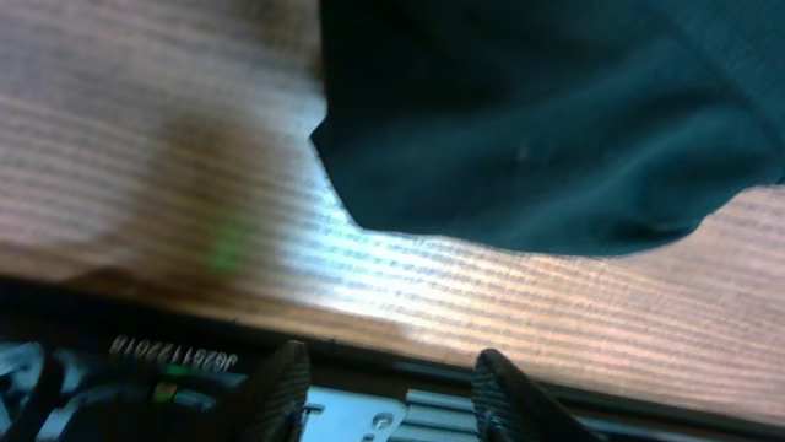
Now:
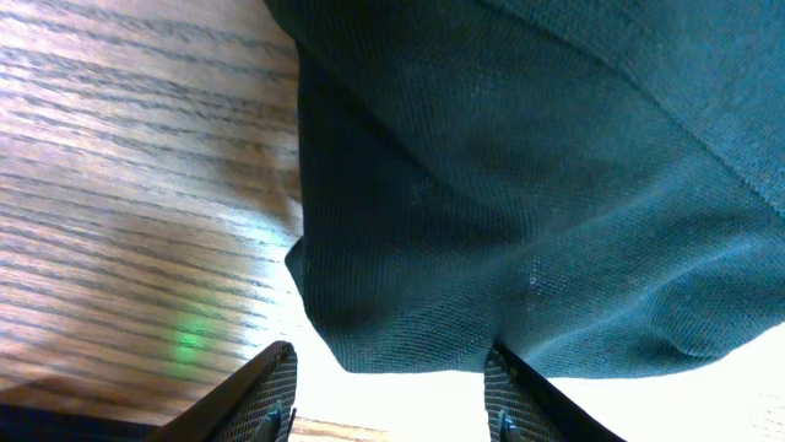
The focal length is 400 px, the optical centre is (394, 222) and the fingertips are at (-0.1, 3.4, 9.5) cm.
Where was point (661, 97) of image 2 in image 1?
out of view
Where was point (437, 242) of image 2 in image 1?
[437, 107]
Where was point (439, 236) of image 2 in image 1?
[439, 102]
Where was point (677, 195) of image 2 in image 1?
[651, 74]
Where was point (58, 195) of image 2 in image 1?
[116, 92]
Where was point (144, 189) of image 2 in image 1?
[187, 85]
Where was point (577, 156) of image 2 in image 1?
[560, 29]
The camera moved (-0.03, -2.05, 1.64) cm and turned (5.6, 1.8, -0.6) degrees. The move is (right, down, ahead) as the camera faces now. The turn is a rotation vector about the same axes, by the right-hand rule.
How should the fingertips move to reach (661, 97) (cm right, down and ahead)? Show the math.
Same point in image 1: out of view, so can't triangulate
Depth by eye ≈ 8.3 cm
Right of the camera = (x − centre x) × depth ÷ focal length = (661 − 394) × 8.3 ÷ 400 = 5.5 cm
Down from the camera = (y − centre y) × depth ÷ focal length = (97 − 222) × 8.3 ÷ 400 = -2.6 cm
Offset = (right, down, depth) − fingertips = (5.5, -2.6, 8.3) − (-0.1, 3.4, 9.5) = (5.6, -6.0, -1.2) cm
Is that point where the fingertips would close? no
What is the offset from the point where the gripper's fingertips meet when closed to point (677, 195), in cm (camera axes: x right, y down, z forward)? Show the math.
Same point in image 1: (651, 74)
Lens distortion: small
Without the rotation = (651, 74) rotated by (-5.6, -1.8, 0.6) degrees = (628, 122)
Shift in y = 122 − 195 = -73 px
Pixels from centre = 122 − 222 = -100 px
Depth = (focal length × move down − pixels from centre × move ahead) ÷ shift = (400 × (-2.05) − (-100) × 1.64) ÷ (-73) = (-820 − (-164)) ÷ (-73) = -656 ÷ (-73) = 9.0 cm
Right of the camera = (x − centre x) × depth ÷ focal length = (677 − 394) × 9.0 ÷ 400 = 6.4 cm
Down from the camera = (y − centre y) × depth ÷ focal length = (195 − 222) × 9.0 ÷ 400 = -0.6 cm
Offset = (right, down, depth) − fingertips = (6.4, -0.6, 9.0) − (-0.1, 3.4, 9.5) = (6.5, -4.0, -0.5) cm
Is that point where the fingertips would close? no
